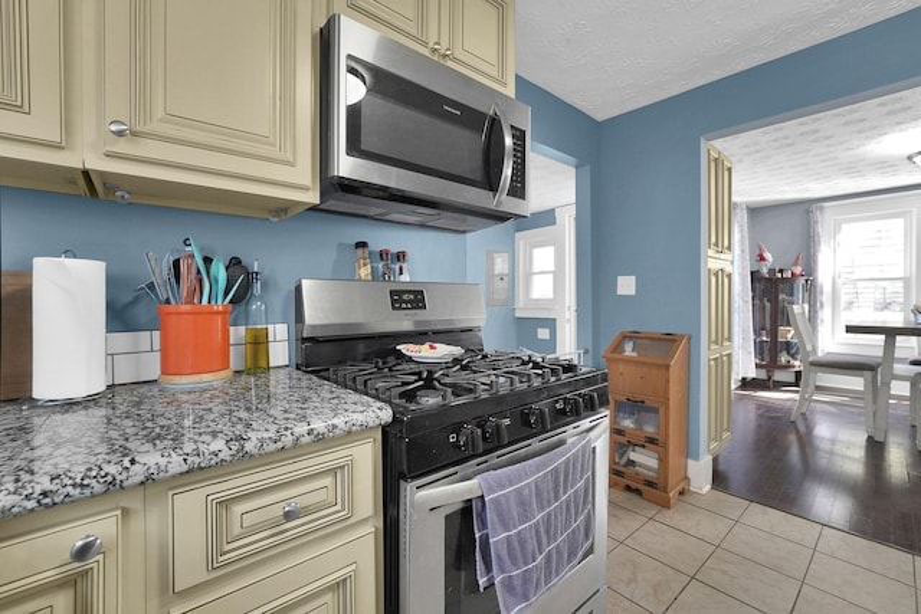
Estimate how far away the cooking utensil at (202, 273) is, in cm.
107.7
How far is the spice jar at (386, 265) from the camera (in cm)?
160.4
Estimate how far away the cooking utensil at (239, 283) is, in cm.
127.7
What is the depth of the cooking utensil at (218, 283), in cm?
111.7
